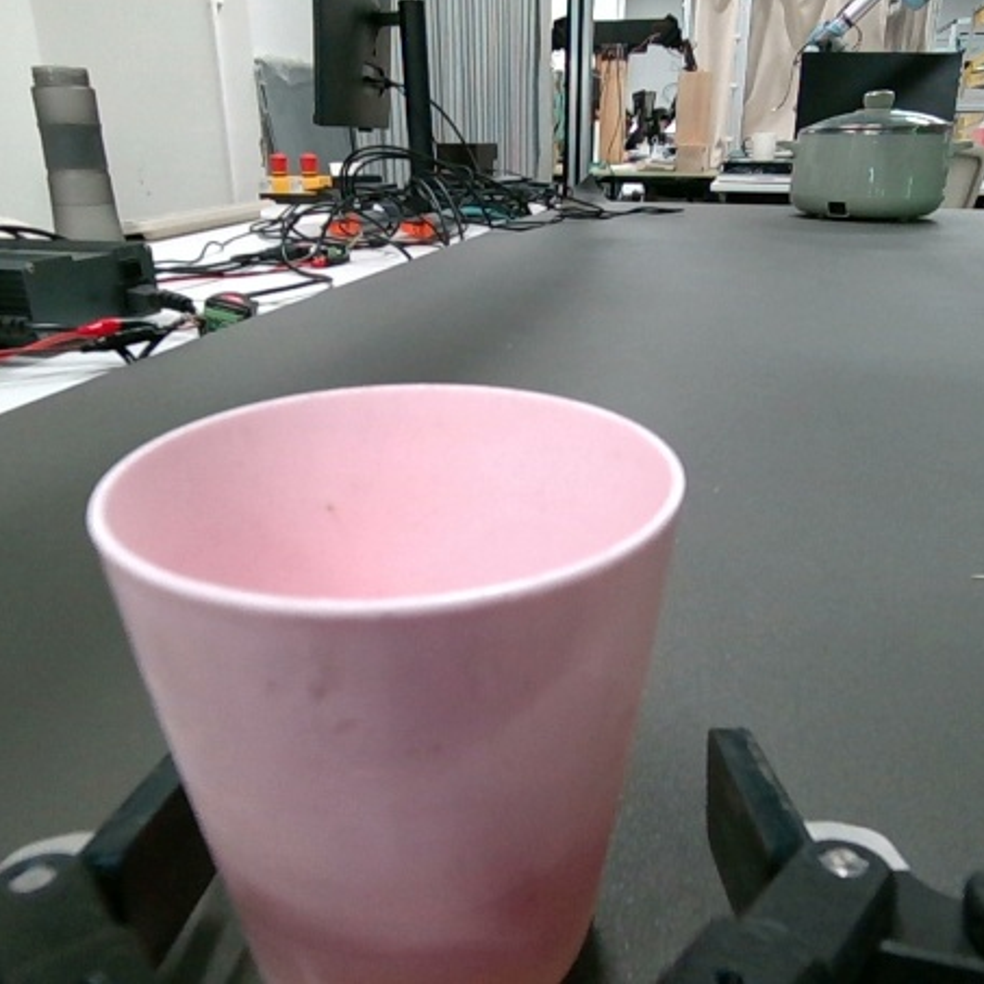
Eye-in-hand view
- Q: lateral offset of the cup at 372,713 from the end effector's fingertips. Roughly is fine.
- left 4 millimetres
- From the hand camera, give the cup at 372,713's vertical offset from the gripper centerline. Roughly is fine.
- up 46 millimetres
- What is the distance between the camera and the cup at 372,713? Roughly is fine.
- 81 millimetres
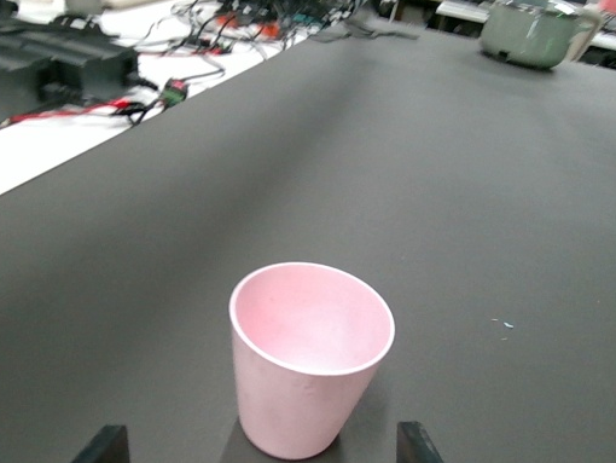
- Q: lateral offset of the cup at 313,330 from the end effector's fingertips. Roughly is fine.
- right 20 millimetres
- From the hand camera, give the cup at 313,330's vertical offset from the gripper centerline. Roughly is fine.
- up 26 millimetres
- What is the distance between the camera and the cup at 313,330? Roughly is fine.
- 256 millimetres
